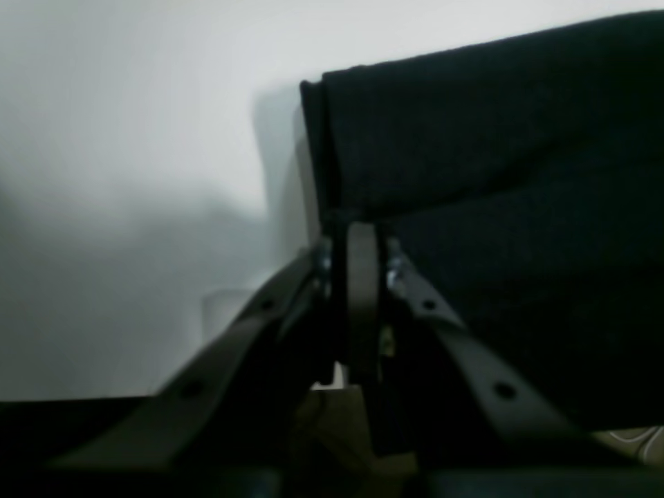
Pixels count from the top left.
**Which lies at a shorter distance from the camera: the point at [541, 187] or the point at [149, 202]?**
The point at [541, 187] is closest.

